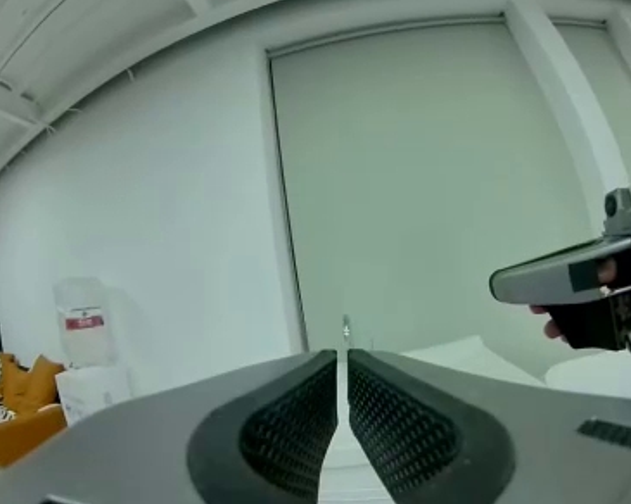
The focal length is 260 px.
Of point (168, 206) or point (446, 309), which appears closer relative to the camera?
point (446, 309)

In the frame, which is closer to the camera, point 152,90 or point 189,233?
point 189,233

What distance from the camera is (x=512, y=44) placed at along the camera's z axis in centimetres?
104.9

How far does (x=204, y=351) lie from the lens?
120.0cm

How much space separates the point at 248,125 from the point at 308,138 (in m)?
0.320

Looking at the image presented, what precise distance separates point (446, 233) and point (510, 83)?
0.988 meters

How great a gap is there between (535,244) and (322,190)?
3.609 ft

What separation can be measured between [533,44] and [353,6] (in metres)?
1.075

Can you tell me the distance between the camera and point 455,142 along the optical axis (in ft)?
3.710

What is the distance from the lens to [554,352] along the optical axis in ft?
3.201

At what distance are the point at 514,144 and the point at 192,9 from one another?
6.335 feet

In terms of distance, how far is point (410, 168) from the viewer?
46.37 inches

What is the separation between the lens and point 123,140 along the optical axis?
1427 millimetres

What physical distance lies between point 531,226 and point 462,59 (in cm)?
102.4

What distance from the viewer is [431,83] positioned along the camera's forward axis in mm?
1164

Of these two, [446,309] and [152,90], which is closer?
[446,309]

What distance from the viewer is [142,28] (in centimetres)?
123.5

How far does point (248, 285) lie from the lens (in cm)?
116.0

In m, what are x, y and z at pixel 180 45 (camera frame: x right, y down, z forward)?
(-0.956, -1.379, 1.384)

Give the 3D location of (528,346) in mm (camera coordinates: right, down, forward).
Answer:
(1021, 485, 1013)

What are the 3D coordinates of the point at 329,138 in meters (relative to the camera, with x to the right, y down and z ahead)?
(0.066, -0.587, 1.275)
